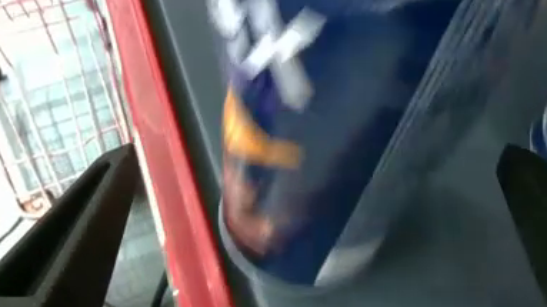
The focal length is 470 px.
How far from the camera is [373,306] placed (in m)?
0.179

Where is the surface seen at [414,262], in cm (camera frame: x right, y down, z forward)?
(5.8, 4.4, 18.9)

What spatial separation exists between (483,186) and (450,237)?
0.031m

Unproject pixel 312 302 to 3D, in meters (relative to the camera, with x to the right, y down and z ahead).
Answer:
(0.015, 0.057, 0.178)

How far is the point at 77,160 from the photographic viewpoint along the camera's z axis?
115.0 cm

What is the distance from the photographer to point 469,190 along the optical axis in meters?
0.207

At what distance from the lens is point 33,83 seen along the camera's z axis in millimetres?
1281

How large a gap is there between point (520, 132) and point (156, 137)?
0.175 metres

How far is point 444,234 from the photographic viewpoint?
19.6 centimetres

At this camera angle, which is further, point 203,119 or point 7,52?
point 7,52

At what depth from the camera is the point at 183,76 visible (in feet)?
0.794

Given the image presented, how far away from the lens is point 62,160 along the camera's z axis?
1.152 m

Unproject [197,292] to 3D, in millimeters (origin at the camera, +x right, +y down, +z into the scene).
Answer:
(-31, 56, 188)

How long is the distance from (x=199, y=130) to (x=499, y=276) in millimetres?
146

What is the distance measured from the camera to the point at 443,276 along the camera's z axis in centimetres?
18.7

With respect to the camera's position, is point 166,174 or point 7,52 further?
point 7,52

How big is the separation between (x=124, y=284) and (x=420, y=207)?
39.19 inches

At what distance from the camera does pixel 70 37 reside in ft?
4.373

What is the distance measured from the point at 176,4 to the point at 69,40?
120.9 centimetres
